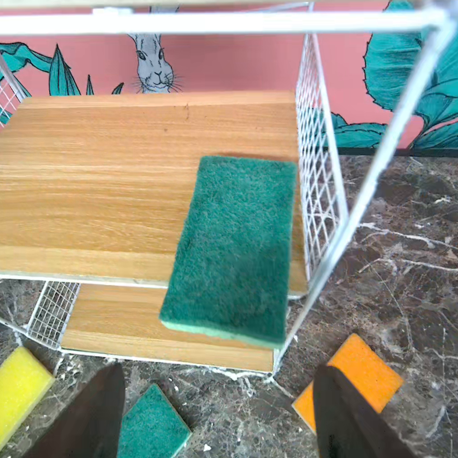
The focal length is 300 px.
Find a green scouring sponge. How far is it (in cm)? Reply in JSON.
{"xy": [226, 296], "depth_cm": 17.1}
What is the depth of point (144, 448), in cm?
34.3
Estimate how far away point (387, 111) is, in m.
0.55
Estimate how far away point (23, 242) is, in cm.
22.8
